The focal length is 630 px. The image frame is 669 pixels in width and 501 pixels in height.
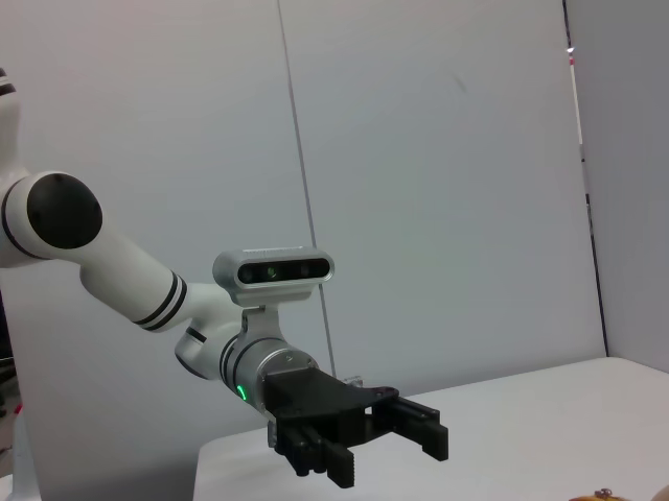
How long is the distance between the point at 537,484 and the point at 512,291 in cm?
39.5

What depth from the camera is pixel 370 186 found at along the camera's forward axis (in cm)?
89.9

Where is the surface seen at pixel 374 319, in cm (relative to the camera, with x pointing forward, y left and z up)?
(91.3, -4.8, -9.8)

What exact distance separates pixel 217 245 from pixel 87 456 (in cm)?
32.4

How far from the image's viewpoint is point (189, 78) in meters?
0.843

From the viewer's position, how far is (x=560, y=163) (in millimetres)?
944

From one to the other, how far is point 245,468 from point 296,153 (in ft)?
1.358

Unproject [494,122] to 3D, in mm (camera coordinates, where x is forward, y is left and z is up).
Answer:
(924, -223, 189)

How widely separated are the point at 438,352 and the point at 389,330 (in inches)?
3.23

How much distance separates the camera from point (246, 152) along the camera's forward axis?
863 millimetres

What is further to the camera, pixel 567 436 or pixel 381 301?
pixel 381 301

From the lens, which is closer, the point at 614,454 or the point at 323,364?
the point at 614,454

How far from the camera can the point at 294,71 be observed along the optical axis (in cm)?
86.8

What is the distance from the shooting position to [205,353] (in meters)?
0.587

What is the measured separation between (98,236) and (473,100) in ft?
1.936

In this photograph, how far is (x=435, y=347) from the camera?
0.931 metres

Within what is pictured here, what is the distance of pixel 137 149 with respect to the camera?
837 millimetres

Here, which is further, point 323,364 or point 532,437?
point 323,364

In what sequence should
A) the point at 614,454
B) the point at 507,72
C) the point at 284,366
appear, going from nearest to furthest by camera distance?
the point at 284,366 → the point at 614,454 → the point at 507,72

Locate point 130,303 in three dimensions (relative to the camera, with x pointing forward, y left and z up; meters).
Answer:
(0.553, 0.184, -0.045)

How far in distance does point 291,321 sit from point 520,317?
1.127 ft

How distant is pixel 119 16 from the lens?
0.822 metres

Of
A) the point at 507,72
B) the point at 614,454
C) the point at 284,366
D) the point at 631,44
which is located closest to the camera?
the point at 284,366
